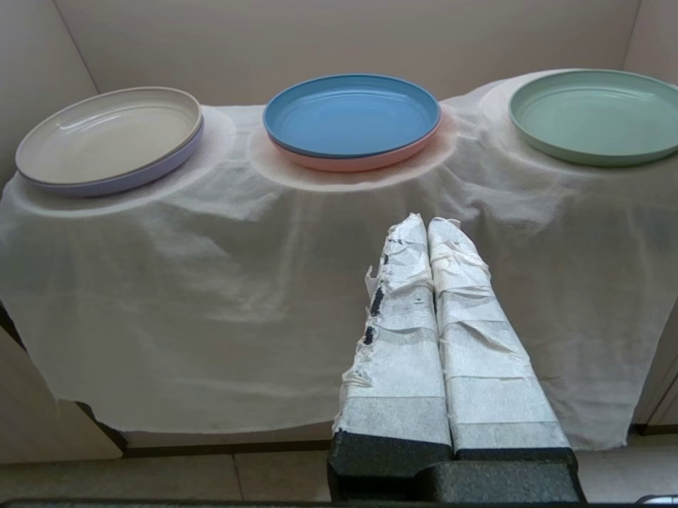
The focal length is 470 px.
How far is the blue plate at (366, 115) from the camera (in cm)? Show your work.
True size: about 19.4 cm
Edge pixels: (264, 121), (439, 111)
Size in pixels = sqrt((439 - 264)^2 + (121 - 111)^2) = 175 px
Distance from the camera = focal length * true size / size in pixels = 470 * 19.4 / 175 = 52.1 cm
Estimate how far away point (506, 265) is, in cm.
46.7
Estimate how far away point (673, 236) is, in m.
0.457
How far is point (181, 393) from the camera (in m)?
0.463
